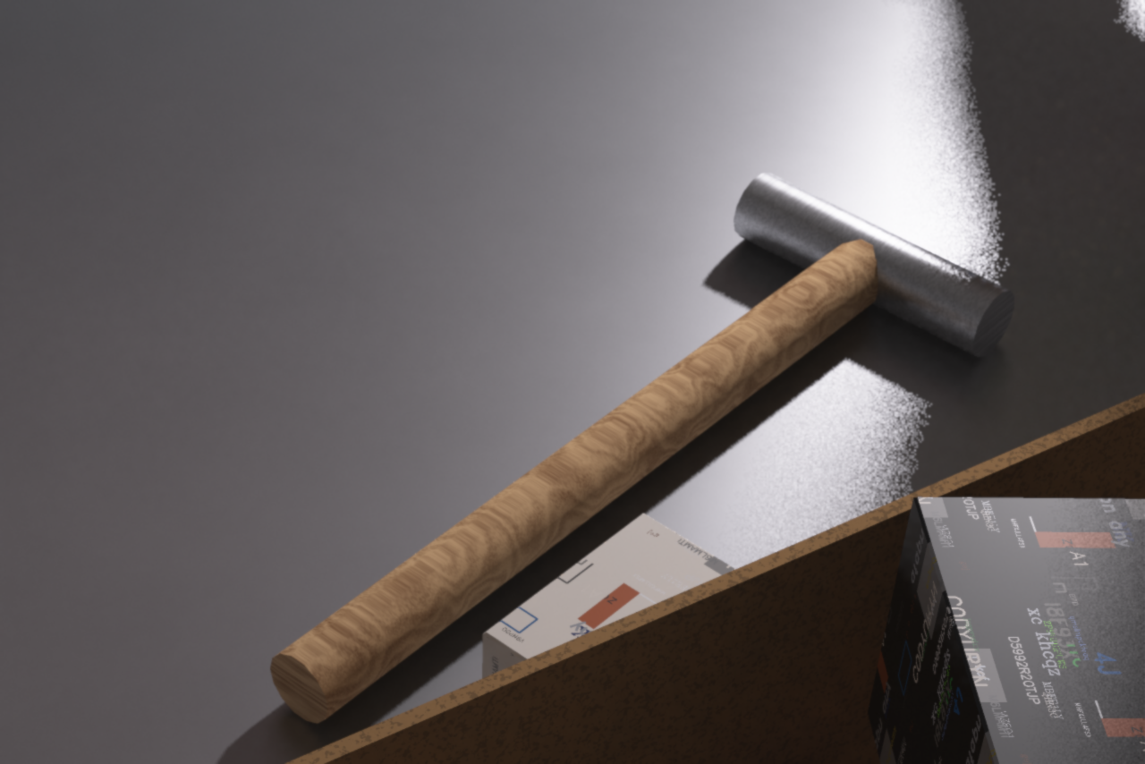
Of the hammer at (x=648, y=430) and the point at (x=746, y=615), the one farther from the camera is the hammer at (x=648, y=430).
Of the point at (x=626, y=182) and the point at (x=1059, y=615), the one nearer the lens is the point at (x=1059, y=615).
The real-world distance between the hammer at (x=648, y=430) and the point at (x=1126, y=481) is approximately 7 inches.
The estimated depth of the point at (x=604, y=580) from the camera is 31 inches.
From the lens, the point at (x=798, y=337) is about 36 inches away.
